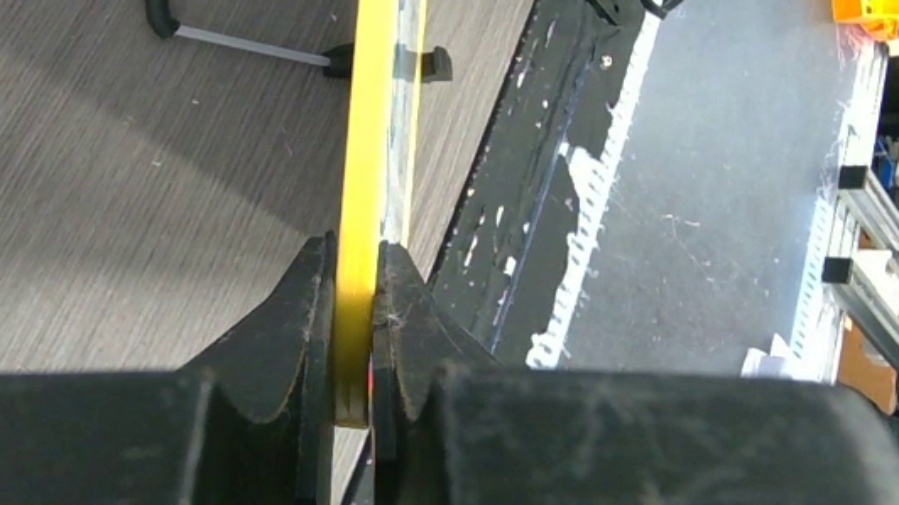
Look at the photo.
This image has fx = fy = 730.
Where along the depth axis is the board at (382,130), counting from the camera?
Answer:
11.5 cm.
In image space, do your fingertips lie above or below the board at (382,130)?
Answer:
Below.
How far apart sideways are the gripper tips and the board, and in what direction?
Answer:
Right 0.6 cm.
